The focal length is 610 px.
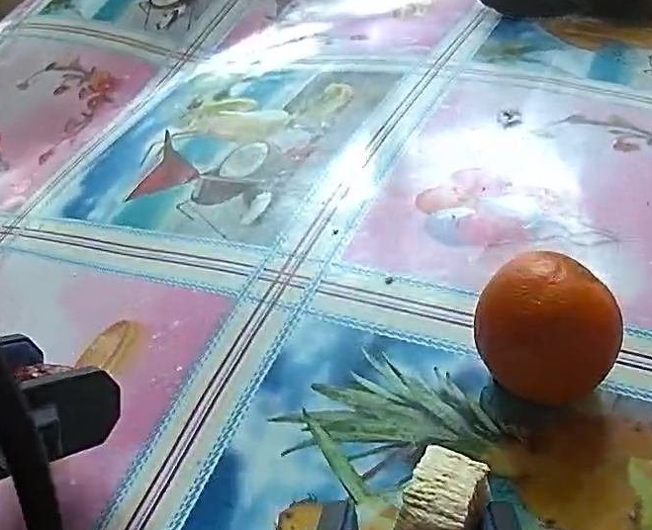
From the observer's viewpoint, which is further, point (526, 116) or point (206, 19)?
point (206, 19)

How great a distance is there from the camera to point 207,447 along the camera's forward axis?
15.0cm

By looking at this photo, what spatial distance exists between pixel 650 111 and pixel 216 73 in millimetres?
216

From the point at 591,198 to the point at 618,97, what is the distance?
0.079m

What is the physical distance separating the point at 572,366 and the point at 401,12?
28.0 centimetres

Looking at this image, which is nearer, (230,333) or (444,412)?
(444,412)

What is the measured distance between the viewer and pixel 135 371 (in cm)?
17.4

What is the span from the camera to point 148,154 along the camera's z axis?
26.8cm

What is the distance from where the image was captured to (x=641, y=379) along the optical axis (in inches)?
5.43

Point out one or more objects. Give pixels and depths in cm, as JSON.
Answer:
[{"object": "pale round slice", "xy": [440, 523], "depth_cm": 10.1}]

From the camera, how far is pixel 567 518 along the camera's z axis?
4.61 inches

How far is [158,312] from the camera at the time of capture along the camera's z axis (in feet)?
0.623

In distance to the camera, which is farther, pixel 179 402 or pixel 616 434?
pixel 179 402

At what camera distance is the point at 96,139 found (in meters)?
0.297

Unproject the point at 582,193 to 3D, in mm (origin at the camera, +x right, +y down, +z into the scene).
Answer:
(85, -26, 192)

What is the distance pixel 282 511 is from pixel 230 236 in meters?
0.103

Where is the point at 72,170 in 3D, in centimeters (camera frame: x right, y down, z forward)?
(-12.3, -4.9, 27.8)

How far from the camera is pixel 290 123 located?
0.258 m
